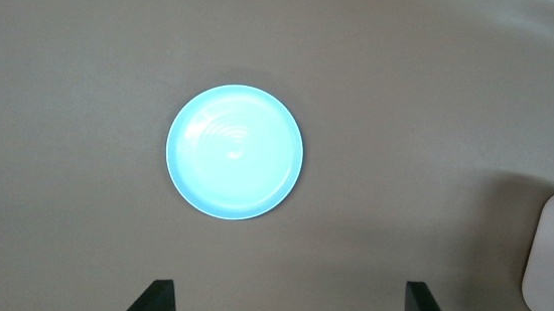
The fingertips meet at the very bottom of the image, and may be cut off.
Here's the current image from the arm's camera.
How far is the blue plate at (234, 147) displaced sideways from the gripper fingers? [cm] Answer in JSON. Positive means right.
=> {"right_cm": -10.3}
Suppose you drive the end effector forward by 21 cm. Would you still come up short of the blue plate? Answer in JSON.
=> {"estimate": true}
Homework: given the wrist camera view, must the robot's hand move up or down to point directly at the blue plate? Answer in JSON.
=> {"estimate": "up"}
